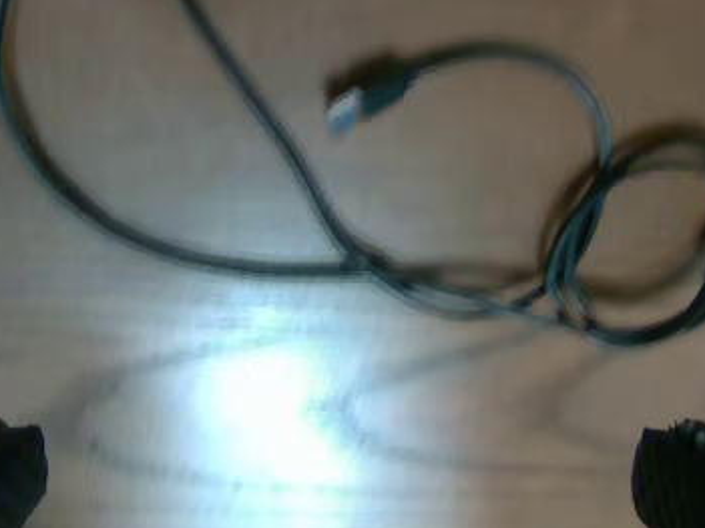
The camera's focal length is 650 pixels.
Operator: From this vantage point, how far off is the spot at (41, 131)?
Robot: about 21.9 centimetres
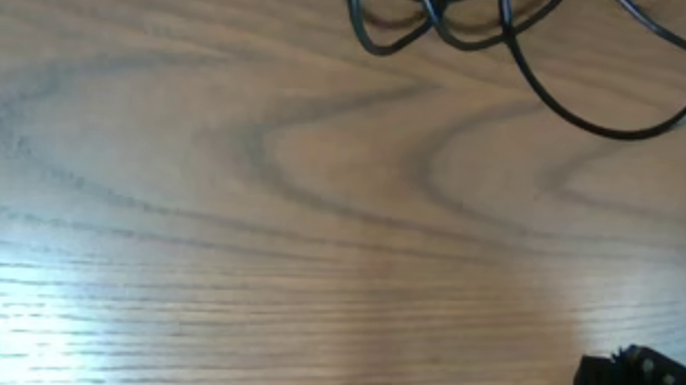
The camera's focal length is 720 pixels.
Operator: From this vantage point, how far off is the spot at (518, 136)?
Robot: about 40.5 centimetres
